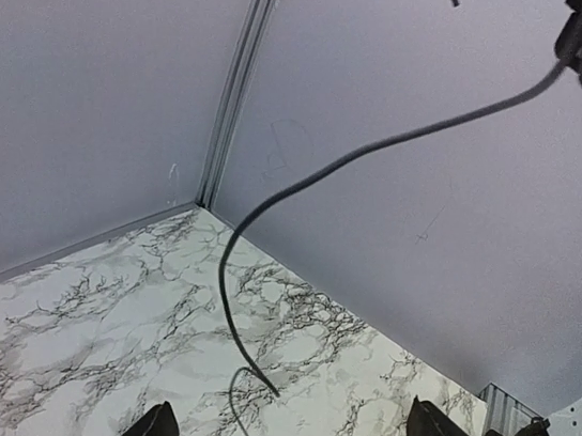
1. In this picture, how far from the camera is the surface at (136, 384) in centimetres? Round it.
38 cm.
2. How far does the camera sit from the surface at (541, 402) in centimetres? Round it.
52 cm.
3. What depth does the camera see the surface at (73, 269) at in centimetres? Round it.
49 cm.
4. What is the direct line distance between the surface at (136, 384) and the surface at (26, 332) in centimetres? Round it.
17 cm.
5. Figure out whether the surface at (10, 396) or the surface at (44, 114) is nearer the camera.
The surface at (10, 396).
6. Can you see whether the surface at (26, 332) or the surface at (254, 307) is farther from the camera?
The surface at (254, 307).
